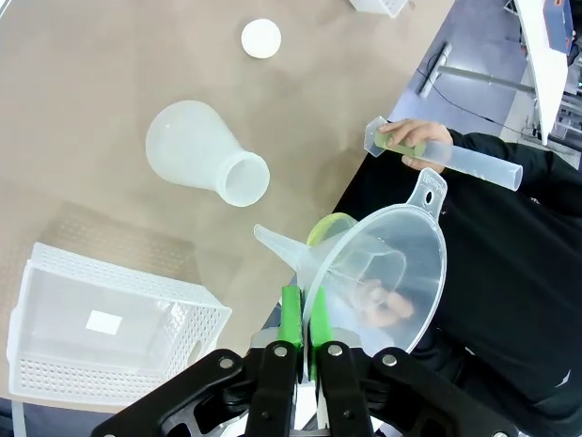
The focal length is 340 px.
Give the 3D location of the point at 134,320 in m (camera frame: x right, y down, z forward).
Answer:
(-0.236, 0.154, 0.460)

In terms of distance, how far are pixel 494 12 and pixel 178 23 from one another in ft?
9.721

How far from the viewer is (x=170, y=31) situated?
1.105 feet

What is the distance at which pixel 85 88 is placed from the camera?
1.010 ft

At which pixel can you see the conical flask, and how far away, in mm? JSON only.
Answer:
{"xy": [200, 148], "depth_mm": 306}

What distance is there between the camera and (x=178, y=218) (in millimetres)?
443

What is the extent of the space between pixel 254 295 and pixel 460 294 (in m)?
0.360

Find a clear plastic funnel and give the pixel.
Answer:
[384, 266]

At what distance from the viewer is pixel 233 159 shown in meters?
0.272

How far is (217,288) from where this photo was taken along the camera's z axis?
1.741 ft

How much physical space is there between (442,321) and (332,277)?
0.462 m

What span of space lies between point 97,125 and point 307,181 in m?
0.334

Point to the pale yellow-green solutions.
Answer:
[329,224]

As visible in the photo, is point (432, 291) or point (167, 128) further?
point (167, 128)

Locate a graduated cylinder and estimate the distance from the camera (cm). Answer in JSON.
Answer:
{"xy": [459, 161], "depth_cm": 44.1}

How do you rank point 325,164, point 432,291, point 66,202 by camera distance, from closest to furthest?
1. point 432,291
2. point 66,202
3. point 325,164

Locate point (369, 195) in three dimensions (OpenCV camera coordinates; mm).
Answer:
(150, -43, 632)

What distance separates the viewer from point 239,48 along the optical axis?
39.4 cm

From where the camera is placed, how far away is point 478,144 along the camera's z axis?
22.00 inches

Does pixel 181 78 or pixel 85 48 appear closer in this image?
pixel 85 48

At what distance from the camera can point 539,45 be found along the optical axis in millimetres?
979
